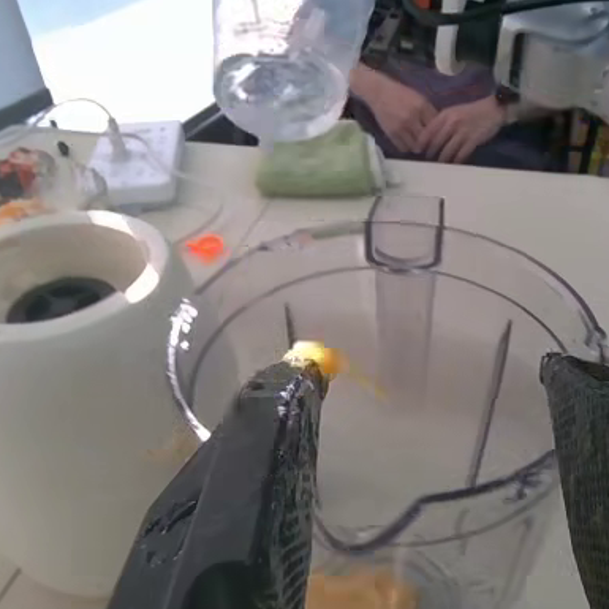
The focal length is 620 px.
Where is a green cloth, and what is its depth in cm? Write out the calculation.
Pixel: (337, 163)
Edge pixels: (260, 164), (380, 156)
Size in the image = √((380 - 260)² + (164 - 156)²) = 120 px
Actual size ≈ 13.0 cm
Depth = focal length × actual size / size in the image = 620 × 13.0 / 120 = 67.2 cm
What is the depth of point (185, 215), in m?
0.639
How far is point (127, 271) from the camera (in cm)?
29.8
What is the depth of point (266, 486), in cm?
6.5
